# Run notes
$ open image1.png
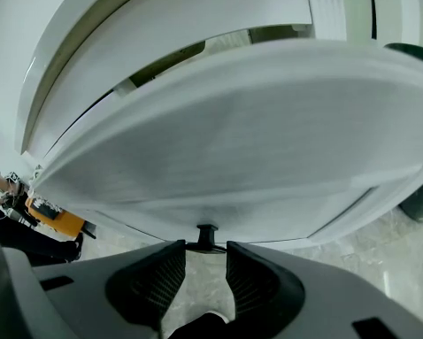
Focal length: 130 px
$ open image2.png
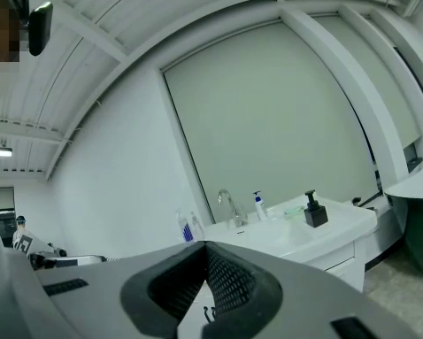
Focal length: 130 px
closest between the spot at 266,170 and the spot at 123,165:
the spot at 266,170
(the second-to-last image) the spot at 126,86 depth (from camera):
18.3cm
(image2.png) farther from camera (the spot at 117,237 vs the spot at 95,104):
the spot at 95,104
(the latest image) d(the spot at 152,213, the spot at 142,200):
15.8cm
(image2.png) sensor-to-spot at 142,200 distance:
106.8cm
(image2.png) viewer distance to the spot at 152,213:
102.6cm
